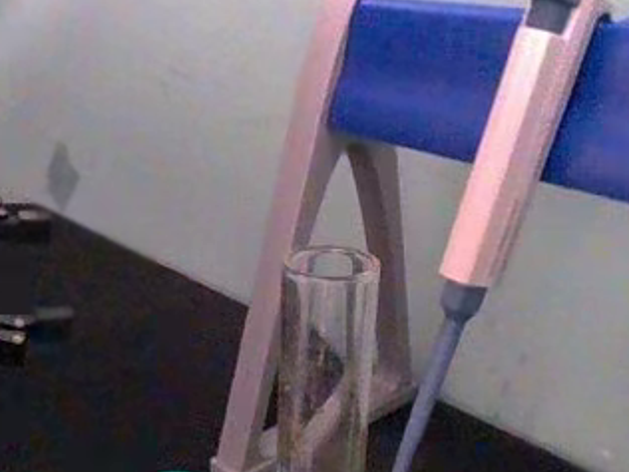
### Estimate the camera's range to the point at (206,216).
69.9 centimetres

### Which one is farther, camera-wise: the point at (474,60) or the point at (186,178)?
The point at (186,178)

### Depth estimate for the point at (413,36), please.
37.6 centimetres

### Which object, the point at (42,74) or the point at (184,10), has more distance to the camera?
The point at (42,74)

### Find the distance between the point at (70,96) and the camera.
81.0 centimetres

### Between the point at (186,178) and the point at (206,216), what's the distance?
4.0 centimetres

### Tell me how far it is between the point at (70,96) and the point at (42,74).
5.6 centimetres

